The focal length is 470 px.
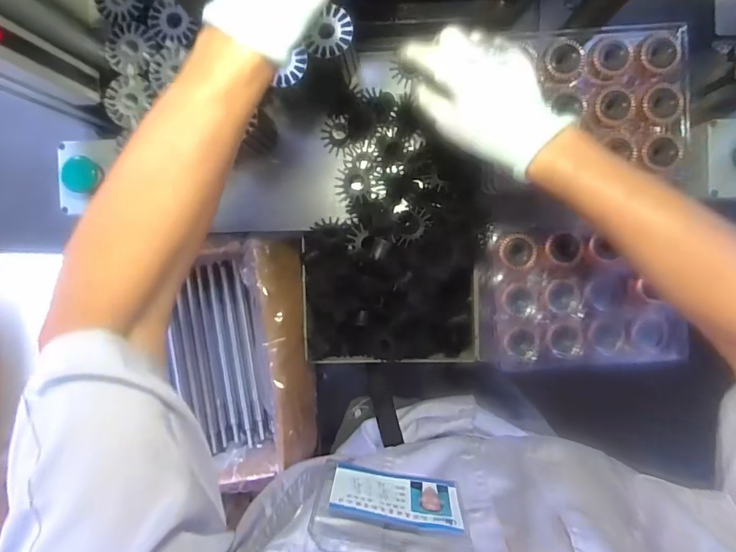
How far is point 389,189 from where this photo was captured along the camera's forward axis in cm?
54.1

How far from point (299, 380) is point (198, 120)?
0.379 m

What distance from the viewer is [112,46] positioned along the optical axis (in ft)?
1.584

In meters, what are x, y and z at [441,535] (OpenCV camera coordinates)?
(0.046, 0.161, 0.299)

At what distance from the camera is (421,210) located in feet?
1.693

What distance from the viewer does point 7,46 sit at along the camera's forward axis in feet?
1.251

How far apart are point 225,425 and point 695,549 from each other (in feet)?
1.773

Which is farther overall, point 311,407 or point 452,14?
point 311,407

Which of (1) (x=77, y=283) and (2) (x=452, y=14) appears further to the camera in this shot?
(2) (x=452, y=14)

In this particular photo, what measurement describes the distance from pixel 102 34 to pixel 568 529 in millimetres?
604

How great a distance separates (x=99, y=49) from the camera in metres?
0.479

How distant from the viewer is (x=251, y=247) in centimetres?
55.9

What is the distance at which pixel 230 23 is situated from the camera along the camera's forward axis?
283 millimetres

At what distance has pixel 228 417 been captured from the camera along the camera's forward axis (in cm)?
64.7

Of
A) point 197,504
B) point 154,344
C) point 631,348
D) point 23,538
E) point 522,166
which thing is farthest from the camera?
point 631,348

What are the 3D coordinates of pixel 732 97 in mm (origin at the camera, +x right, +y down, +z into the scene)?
(391, -192, 490)

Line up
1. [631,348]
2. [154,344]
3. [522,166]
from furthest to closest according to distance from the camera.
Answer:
1. [631,348]
2. [522,166]
3. [154,344]

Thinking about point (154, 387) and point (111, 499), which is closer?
point (111, 499)

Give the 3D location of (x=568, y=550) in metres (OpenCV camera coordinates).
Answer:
(0.116, 0.158, 0.278)

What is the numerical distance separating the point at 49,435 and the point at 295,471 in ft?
0.716

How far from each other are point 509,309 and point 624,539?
24.8 centimetres

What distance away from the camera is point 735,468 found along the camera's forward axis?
26.5cm

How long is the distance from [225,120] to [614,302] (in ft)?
1.402
